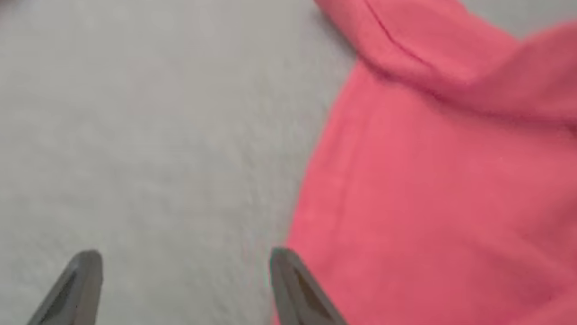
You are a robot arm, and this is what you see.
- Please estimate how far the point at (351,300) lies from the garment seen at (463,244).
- 5.0 centimeters
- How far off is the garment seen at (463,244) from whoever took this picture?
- 17.7 centimeters
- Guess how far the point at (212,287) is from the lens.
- 15.0 centimeters
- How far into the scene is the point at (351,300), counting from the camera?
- 15.6 centimeters
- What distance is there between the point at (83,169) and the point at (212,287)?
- 7.1 centimeters
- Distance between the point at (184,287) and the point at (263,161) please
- 6.7 centimeters
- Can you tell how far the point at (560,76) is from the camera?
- 23.2 centimeters
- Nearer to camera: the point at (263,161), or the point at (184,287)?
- the point at (184,287)
